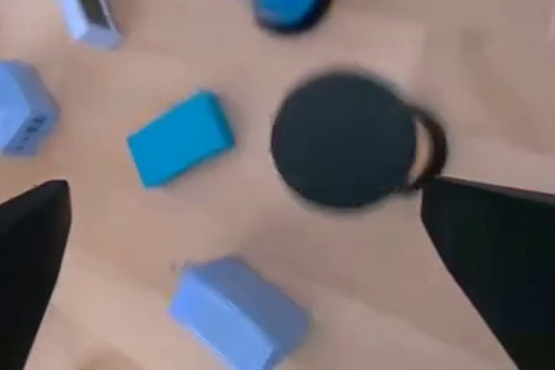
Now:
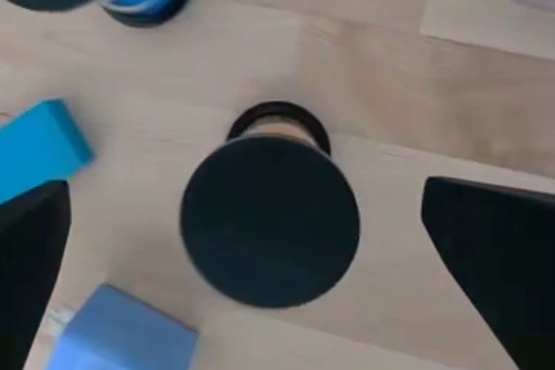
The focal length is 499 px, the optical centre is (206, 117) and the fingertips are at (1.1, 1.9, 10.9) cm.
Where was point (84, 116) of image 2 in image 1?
[232, 107]
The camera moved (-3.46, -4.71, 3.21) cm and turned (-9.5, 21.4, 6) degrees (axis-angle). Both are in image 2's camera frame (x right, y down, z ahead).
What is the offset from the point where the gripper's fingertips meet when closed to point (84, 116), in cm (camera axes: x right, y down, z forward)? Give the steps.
Same point in image 1: (232, 107)
Lens distortion: small
Without the rotation = (232, 107) rotated by (9.5, -21.4, -6) degrees = (32, 27)
Parallax in y = 27 - 116 = -89 px
Pixels from centre = 27 - 117 = -90 px
Depth = (focal length · move down - pixels from centre · move ahead) / parallax = (499 · (-4.71) - (-90) · 3.21) / (-89) = (-2350.29 - (-288.9)) / (-89) = -2061.39 / (-89) = 23.2 cm
Right of the camera = (x - centre x) · depth / focal length = (84 - 206) · 23.2 / 499 = -5.7 cm
Down from the camera = (y - centre y) · depth / focal length = (116 - 117) · 23.2 / 499 = 0.0 cm
From the fingertips = (right, down, depth) - fingertips = (-5.7, 0.0, 23.2) - (1.1, 1.9, 10.9) = (-6.8, -1.9, 12.3) cm
Between the fingers? no
